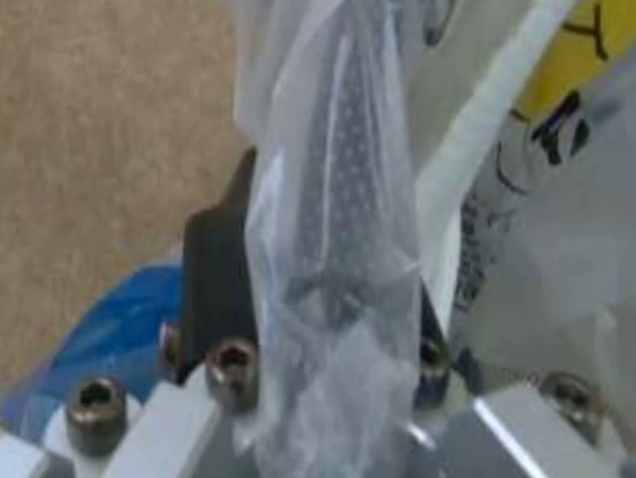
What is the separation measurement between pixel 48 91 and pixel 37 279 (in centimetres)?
9.4

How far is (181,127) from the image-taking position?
1.443 feet

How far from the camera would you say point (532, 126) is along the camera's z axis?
20.1 cm

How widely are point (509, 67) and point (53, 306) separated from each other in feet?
1.024

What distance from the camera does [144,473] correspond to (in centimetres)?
7.6

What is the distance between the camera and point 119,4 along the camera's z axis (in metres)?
0.447

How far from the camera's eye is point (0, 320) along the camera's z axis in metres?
0.368

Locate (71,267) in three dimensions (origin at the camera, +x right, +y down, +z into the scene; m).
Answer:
(-0.146, 0.013, 0.392)

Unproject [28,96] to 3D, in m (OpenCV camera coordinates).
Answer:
(-0.181, -0.067, 0.409)

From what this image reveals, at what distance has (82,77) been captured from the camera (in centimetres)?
42.6

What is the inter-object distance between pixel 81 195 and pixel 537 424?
1.190 ft

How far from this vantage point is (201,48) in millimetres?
459

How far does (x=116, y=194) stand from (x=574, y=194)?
280mm

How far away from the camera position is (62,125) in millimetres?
413

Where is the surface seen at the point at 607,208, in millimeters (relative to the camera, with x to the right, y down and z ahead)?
(85, -7, 221)

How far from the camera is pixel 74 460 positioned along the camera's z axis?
8.9cm

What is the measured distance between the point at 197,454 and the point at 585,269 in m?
0.181
